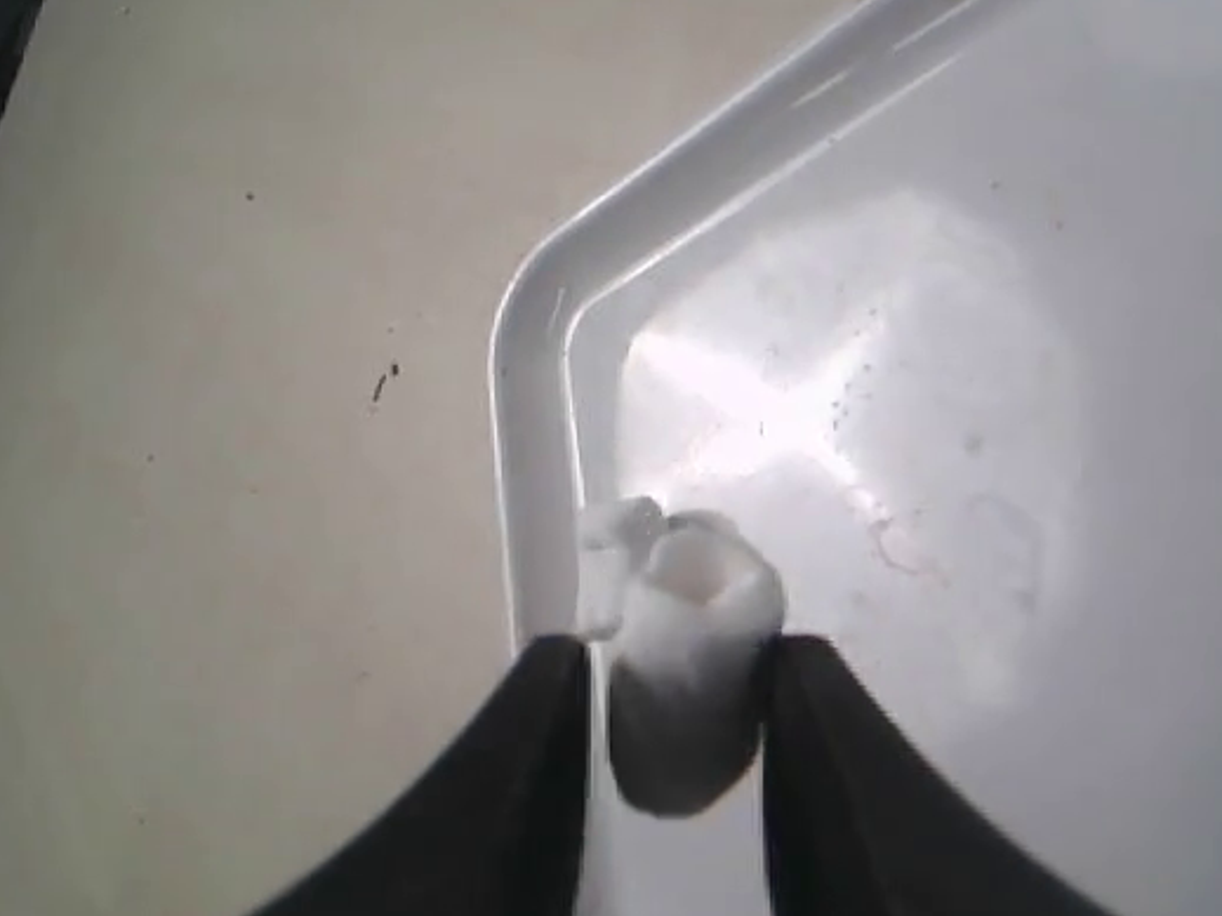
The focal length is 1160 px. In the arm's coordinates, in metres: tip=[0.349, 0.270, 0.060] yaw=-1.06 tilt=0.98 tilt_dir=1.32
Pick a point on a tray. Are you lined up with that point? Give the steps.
Tray: pixel (1025, 307)
Going straight down, the gripper lands at: (1029, 720)
Offset right in the image: about 0.002 m
Offset up in the image: about 0.063 m
Image right, in the arm's axes = (cos(yaw), sin(yaw)) = (cos(-1.06), sin(-1.06)) = (0.489, -0.872)
Image up, in the arm's axes = (-sin(yaw), cos(yaw)) = (0.872, 0.489)
Move = offset right * image right + offset up * image up = 0.002 * (0.489, -0.872) + 0.063 * (0.872, 0.489) = (0.056, 0.029) m
New position = tip + move = (0.349, 0.270) + (0.056, 0.029) = (0.405, 0.299) m
Length of the move = sqrt(0.056^2 + 0.029^2) = 0.063 m
Lined up (within 0.02 m)? 0.063 >= 0.02, so no
